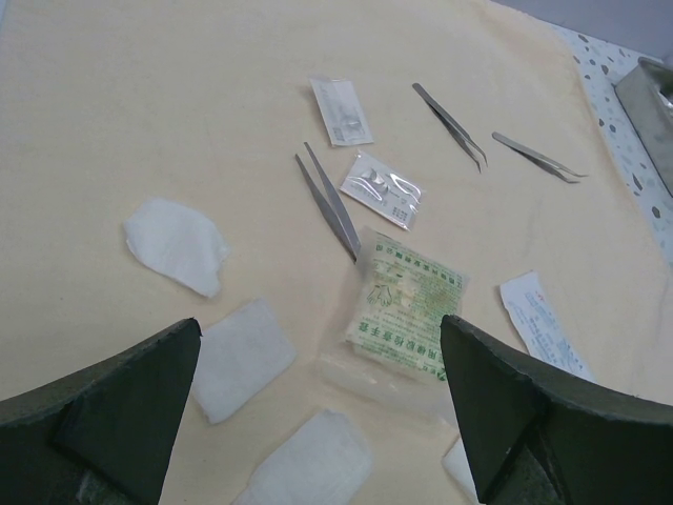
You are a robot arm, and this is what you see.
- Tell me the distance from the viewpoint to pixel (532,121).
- I'd estimate 480 millimetres.
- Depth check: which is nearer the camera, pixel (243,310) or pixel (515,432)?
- The closer one is pixel (515,432).
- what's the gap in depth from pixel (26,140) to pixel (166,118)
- Around 44 millimetres, I think.
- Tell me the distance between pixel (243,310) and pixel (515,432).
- About 194 millimetres apart.
